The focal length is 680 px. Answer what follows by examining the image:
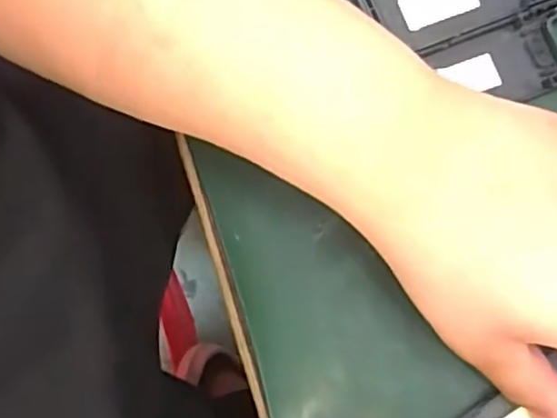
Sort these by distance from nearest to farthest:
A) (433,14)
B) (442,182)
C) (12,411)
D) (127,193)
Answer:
(442,182)
(12,411)
(433,14)
(127,193)

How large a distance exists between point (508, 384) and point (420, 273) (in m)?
0.06

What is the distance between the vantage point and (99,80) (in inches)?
10.67

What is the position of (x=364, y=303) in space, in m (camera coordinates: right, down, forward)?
(0.037, 0.040, 0.301)

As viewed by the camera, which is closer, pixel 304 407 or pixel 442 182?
pixel 442 182

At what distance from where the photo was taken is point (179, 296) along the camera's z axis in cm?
94.7

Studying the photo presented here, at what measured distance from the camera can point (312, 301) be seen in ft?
1.00

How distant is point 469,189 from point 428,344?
99 mm

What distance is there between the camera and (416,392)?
0.974 feet

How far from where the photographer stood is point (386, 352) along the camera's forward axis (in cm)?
29.8

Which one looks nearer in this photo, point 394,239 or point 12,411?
point 394,239

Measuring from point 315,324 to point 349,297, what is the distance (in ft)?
0.06

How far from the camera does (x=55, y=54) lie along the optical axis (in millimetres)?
276

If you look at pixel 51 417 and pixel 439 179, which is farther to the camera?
pixel 51 417

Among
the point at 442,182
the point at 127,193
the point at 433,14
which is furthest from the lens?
the point at 127,193

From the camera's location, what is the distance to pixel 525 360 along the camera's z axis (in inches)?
10.01

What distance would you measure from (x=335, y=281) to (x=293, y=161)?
8.3cm

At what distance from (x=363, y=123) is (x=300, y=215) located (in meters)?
0.08

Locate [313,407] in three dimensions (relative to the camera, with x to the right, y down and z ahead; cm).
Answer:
(1.4, 8.3, 29.6)

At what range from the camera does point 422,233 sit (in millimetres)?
231

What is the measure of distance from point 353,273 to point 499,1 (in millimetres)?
143

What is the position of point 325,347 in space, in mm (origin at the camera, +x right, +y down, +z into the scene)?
(20, 59, 301)

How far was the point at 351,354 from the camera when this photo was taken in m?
0.30
